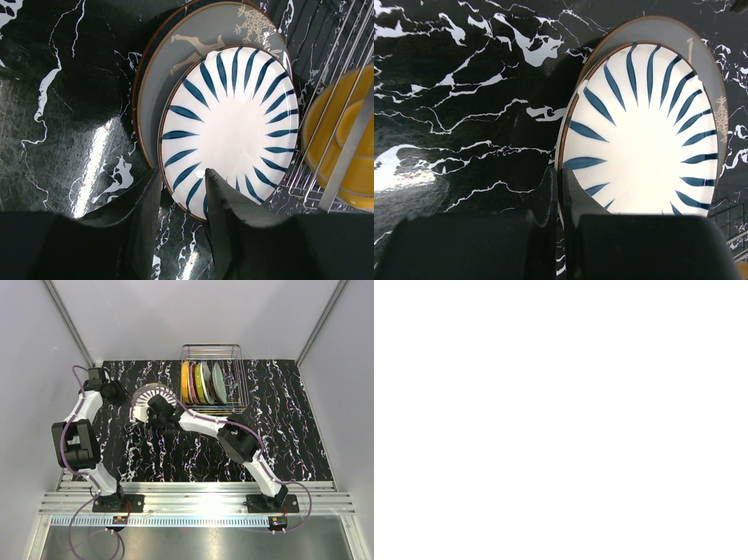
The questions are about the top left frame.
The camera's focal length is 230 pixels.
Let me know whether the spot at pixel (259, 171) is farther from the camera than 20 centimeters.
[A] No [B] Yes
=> [B]
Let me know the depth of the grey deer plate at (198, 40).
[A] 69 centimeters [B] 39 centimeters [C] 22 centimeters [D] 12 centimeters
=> [C]
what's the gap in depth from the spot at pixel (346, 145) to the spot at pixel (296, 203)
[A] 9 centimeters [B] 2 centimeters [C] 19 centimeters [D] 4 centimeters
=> [C]
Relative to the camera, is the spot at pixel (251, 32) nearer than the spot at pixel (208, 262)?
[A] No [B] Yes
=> [B]
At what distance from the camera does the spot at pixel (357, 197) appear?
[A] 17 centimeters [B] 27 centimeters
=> [B]
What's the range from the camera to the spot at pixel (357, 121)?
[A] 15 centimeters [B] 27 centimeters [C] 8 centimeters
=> [B]
